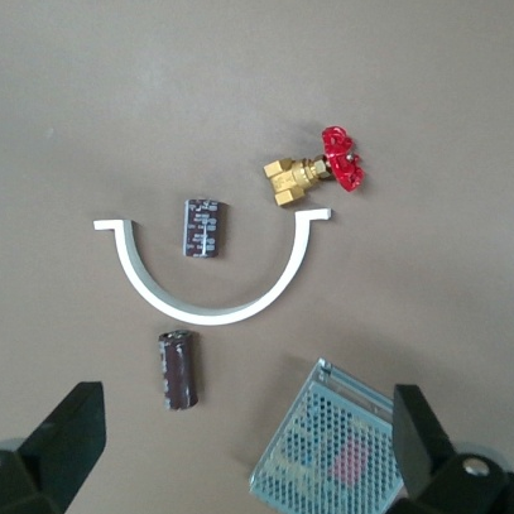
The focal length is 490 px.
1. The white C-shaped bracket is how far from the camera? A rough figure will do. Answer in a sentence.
Measured from the camera, the white C-shaped bracket is 410 millimeters away.
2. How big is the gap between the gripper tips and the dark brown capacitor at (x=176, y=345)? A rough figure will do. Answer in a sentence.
The Euclidean distance from the gripper fingertips to the dark brown capacitor at (x=176, y=345) is 264 millimeters.
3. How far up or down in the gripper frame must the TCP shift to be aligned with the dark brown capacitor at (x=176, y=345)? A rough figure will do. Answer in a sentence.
The up/down move of the end effector in its own frame that lines it up with the dark brown capacitor at (x=176, y=345) is 61 millimeters down.
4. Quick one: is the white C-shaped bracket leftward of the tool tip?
Yes.
